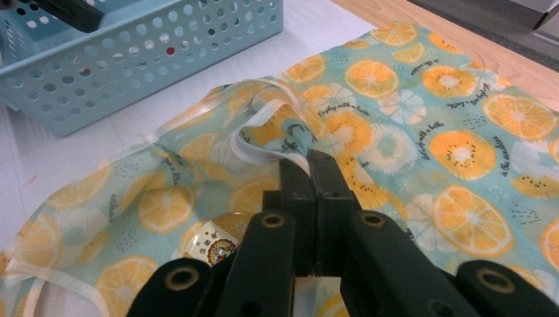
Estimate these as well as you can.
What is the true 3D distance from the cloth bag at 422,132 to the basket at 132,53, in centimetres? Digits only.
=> 26.2
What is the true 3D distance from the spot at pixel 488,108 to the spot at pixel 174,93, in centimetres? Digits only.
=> 29.5
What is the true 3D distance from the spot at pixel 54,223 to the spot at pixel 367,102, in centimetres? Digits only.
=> 25.7
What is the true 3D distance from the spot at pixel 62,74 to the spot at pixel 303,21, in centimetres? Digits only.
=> 25.7
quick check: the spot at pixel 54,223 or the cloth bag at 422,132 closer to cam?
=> spot at pixel 54,223
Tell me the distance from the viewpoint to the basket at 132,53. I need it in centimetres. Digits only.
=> 25.4
